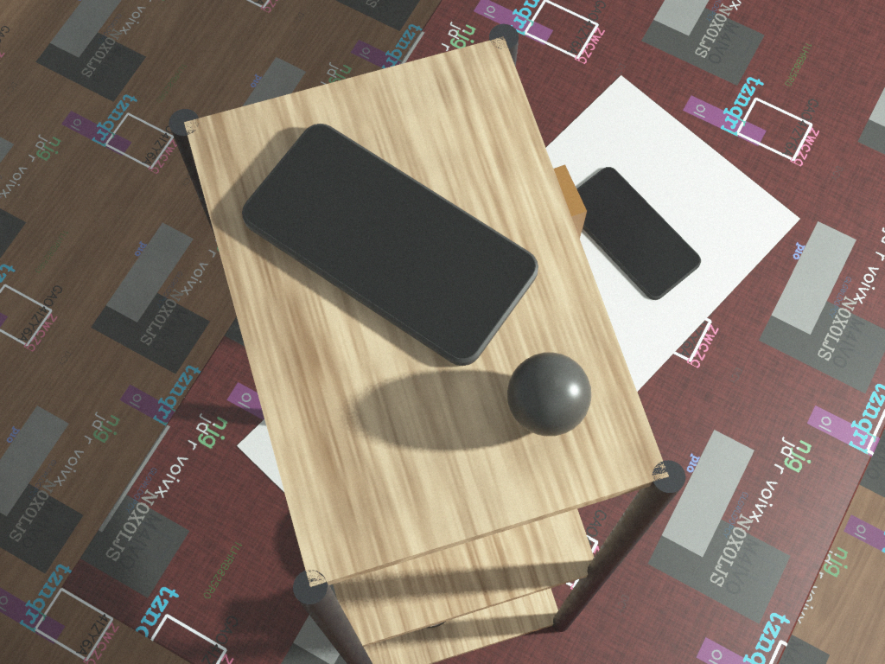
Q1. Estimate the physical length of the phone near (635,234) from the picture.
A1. 152 millimetres

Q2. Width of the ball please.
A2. 42 millimetres

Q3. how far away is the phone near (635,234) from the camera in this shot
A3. 1379 millimetres

